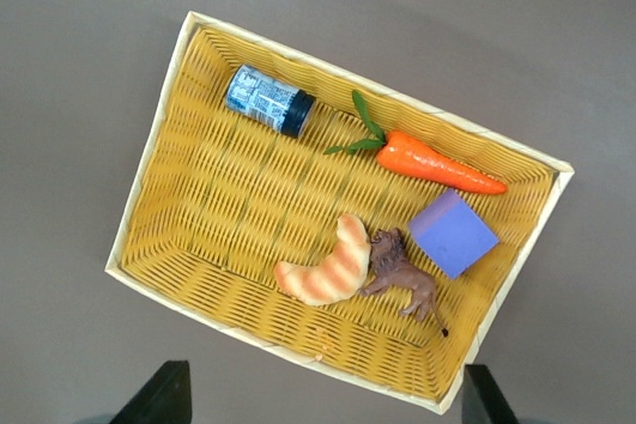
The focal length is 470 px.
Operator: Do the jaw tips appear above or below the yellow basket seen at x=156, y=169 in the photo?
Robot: Below.
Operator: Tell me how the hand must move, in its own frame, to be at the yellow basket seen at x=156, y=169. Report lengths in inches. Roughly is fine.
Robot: 8 in left / 2 in up / 12 in forward.
